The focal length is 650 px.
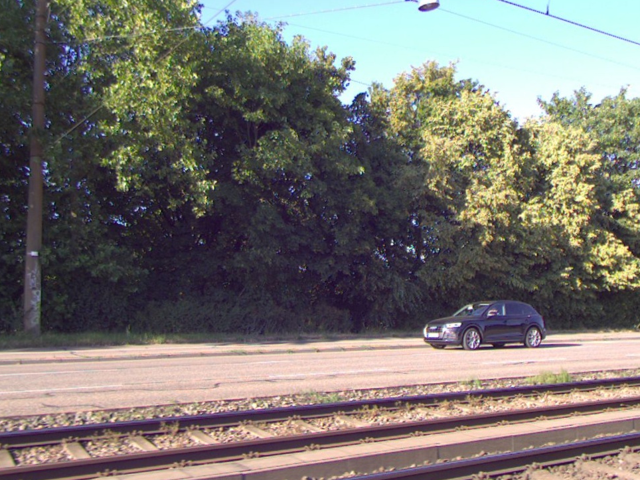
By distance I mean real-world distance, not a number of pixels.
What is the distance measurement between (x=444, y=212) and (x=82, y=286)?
1735cm

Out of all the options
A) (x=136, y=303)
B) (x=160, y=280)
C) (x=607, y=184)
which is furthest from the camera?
(x=607, y=184)

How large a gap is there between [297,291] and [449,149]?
9.20m

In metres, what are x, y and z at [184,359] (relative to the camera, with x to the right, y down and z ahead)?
(-3.33, 2.83, 15.82)

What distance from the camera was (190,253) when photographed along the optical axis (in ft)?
88.0

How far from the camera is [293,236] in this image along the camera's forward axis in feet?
80.4

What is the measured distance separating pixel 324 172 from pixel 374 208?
3.43 metres

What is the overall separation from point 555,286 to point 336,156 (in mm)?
15096

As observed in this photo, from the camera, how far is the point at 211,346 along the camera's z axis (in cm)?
1948

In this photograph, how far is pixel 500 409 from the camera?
25.8ft

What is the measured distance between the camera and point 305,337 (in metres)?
23.0

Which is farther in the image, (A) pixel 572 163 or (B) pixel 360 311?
(A) pixel 572 163

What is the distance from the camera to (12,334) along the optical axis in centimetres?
1990

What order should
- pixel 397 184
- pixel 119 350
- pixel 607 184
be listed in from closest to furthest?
1. pixel 119 350
2. pixel 397 184
3. pixel 607 184

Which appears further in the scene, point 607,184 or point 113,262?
point 607,184

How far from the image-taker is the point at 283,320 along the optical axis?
25981 millimetres

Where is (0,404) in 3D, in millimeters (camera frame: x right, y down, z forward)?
(-4346, 2143, 8608)

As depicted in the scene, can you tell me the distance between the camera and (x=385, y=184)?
31978 millimetres

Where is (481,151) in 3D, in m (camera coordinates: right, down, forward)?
(9.17, -4.80, 37.99)

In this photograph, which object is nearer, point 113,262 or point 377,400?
point 377,400

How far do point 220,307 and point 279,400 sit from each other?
1610 cm

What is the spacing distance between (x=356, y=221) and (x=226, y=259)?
541 cm

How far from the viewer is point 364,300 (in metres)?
29.4
